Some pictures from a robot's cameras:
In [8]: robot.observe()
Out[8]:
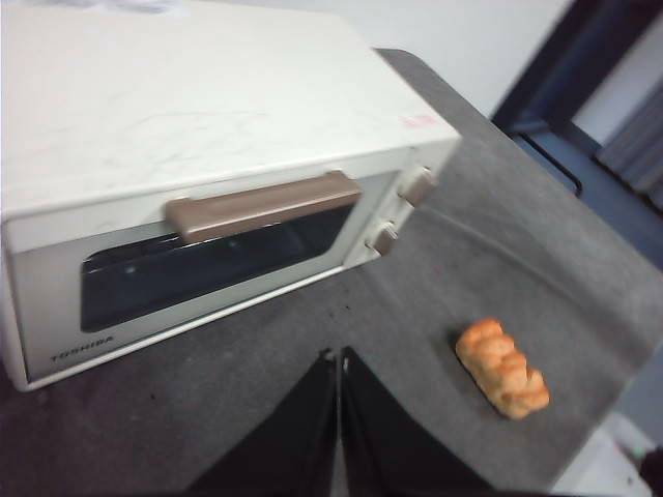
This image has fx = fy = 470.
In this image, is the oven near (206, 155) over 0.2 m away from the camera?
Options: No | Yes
Yes
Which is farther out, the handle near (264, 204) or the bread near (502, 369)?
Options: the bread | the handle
the bread
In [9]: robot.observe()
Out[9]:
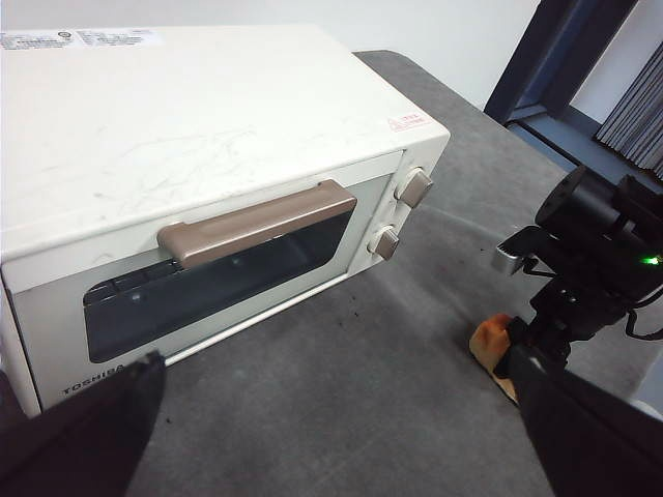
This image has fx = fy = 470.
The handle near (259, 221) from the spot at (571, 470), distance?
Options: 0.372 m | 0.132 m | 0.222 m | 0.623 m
0.222 m
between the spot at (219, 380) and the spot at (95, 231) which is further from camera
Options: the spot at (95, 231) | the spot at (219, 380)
the spot at (219, 380)
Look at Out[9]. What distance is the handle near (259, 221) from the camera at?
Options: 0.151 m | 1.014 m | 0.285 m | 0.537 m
0.285 m
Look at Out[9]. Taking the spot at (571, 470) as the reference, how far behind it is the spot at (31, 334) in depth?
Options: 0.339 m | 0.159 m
0.159 m
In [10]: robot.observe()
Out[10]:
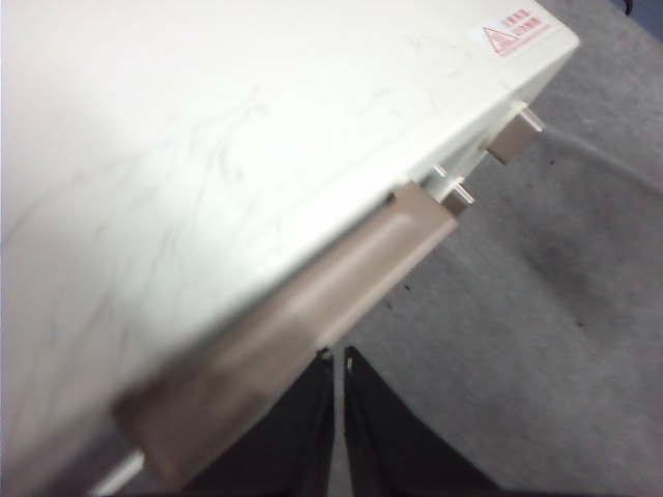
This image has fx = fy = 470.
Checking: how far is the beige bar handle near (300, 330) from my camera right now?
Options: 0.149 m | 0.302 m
0.149 m
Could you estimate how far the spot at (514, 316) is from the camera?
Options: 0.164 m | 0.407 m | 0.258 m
0.407 m
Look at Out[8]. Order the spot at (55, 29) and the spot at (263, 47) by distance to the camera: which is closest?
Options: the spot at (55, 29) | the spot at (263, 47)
the spot at (55, 29)
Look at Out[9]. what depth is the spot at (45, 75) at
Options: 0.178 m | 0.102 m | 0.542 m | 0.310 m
0.310 m
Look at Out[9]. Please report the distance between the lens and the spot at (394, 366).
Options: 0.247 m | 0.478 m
0.478 m
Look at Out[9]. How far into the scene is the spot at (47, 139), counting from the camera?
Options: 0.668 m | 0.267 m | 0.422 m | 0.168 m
0.267 m
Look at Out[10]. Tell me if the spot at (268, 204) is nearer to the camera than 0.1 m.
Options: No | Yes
No
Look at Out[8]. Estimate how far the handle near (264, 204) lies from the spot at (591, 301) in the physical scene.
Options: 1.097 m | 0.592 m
0.592 m
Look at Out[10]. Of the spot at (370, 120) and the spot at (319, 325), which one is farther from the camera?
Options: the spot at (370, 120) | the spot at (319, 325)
the spot at (370, 120)
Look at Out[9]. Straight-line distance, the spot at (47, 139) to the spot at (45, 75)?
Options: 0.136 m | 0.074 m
0.074 m
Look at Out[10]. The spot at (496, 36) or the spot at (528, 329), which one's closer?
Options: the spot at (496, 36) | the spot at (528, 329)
the spot at (496, 36)
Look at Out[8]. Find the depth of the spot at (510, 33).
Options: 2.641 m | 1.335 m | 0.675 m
1.335 m
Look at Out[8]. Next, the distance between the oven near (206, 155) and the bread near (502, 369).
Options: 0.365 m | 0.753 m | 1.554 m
0.365 m
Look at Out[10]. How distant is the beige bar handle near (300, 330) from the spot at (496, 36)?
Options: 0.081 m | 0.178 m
0.178 m
